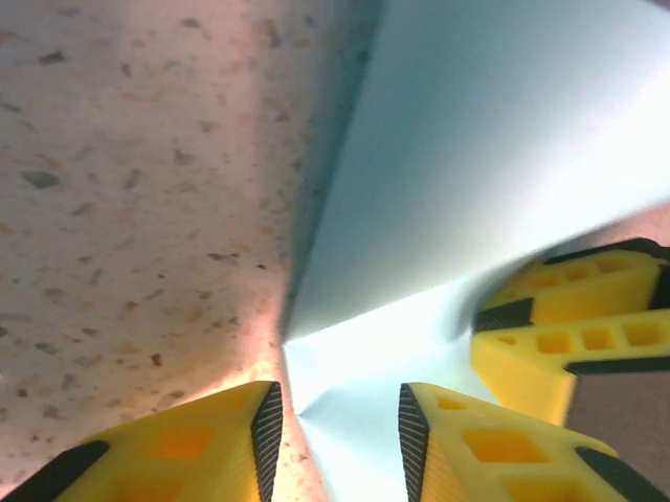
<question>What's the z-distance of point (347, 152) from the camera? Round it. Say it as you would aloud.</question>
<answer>nine centimetres</answer>
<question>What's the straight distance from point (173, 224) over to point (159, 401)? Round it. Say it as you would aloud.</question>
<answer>four centimetres</answer>
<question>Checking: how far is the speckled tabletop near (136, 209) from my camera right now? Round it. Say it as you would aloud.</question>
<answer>seven centimetres</answer>
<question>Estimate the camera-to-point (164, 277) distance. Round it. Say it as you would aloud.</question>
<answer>eight centimetres</answer>
